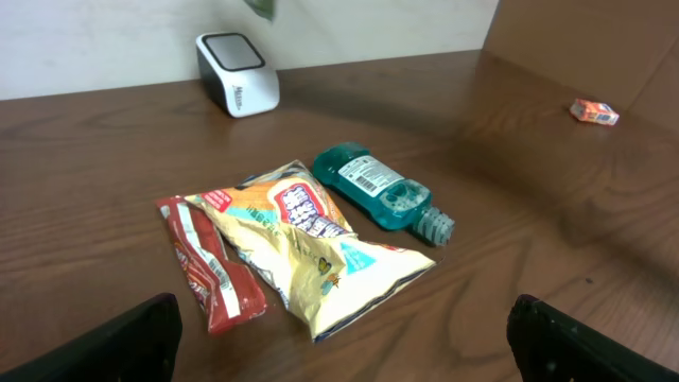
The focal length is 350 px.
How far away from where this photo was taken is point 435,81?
770mm

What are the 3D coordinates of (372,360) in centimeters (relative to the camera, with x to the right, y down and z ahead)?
(2.4, 13.1, 26.7)

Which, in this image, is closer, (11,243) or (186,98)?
(11,243)

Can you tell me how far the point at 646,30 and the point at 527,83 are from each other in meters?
0.232

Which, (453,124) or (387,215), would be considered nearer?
(387,215)

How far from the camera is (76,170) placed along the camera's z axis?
383 mm

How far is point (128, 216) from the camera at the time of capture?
0.342 m

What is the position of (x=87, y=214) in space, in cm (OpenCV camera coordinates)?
(-25.1, 2.3, 33.7)

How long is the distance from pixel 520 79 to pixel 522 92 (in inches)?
4.09

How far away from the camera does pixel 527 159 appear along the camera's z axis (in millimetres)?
550

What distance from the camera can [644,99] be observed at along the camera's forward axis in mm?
747

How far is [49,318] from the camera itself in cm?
25.5

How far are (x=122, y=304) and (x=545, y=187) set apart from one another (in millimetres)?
527

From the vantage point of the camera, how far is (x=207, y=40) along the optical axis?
0.513 m

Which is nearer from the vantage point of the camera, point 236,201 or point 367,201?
point 236,201

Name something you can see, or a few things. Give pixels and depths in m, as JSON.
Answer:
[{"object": "white wall", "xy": [106, 32], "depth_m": 0.497}, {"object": "white scanner", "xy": [239, 87], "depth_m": 0.492}]

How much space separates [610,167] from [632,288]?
289 millimetres

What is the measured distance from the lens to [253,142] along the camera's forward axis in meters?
0.474
